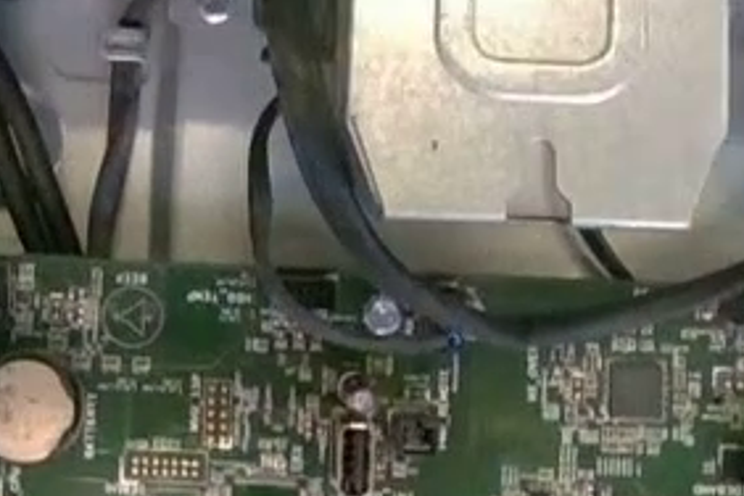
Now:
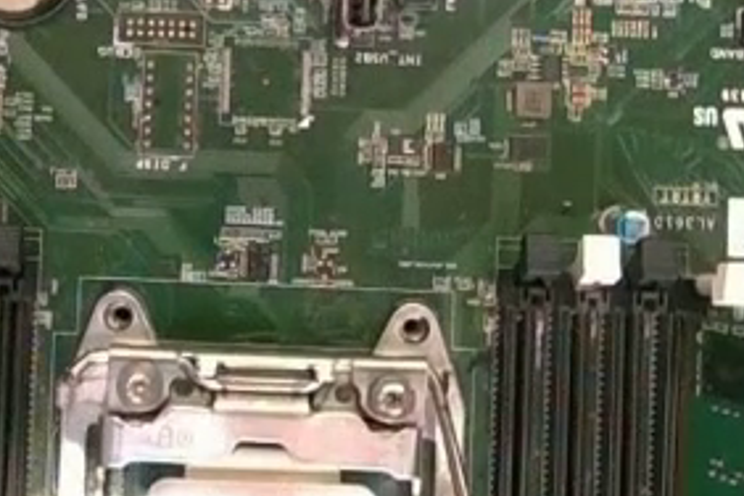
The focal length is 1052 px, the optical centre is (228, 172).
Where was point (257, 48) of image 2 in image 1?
[255, 487]
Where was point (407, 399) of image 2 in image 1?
out of view
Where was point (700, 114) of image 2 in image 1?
out of view
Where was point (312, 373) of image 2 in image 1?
out of view
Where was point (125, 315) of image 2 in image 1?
out of view
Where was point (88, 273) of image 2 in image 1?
out of view
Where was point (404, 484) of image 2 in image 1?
out of view
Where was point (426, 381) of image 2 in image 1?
out of view
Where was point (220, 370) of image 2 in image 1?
out of view
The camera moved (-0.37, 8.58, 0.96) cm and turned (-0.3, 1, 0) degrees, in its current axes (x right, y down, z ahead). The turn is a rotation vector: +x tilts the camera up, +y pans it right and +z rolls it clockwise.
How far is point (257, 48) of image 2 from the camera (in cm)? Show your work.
Match in image 1: (255, 487)
Lens distortion: small
Corrected for the turn = (255, 487) rotated by (0.3, -1, 0) degrees = (237, 481)
Parallax in y = 481 - 48 = 433 px
Pixels from centre = 481 - 172 = 309 px
Depth = (focal length * move down - pixels from centre * move ahead) / parallax = (1052 * 8.58 - 309 * 0.96) / 433 = (9026.16 - 296.64) / 433 = 8729.52 / 433 = 20.2 cm
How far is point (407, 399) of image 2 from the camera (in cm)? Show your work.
Match in image 1: out of view, so can't triangulate
Depth ≈ 19.2 cm
